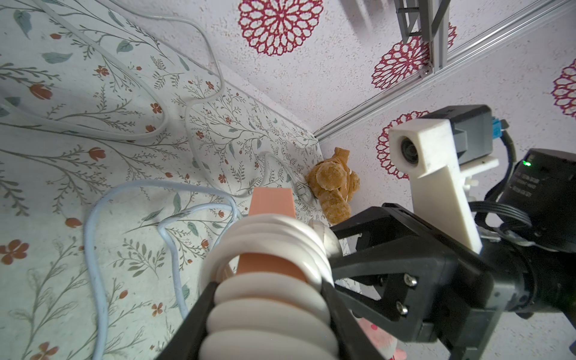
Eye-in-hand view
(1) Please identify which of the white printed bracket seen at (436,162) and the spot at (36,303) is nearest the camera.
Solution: The white printed bracket seen at (436,162).
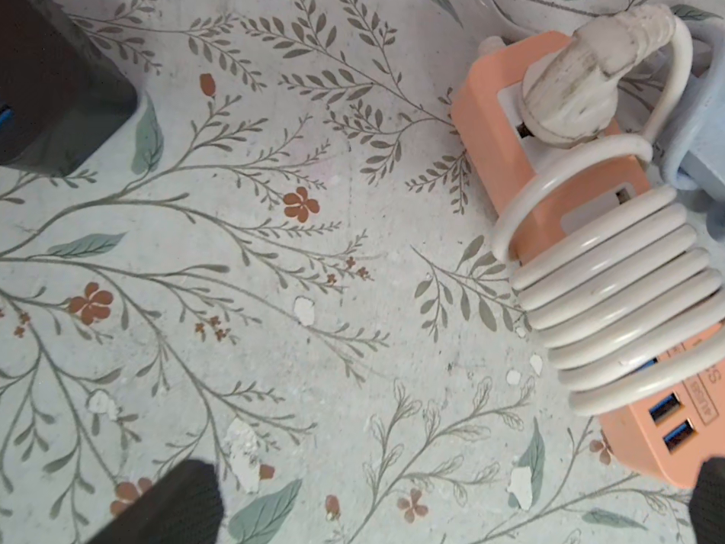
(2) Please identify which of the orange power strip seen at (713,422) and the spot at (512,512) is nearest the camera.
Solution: The orange power strip seen at (713,422).
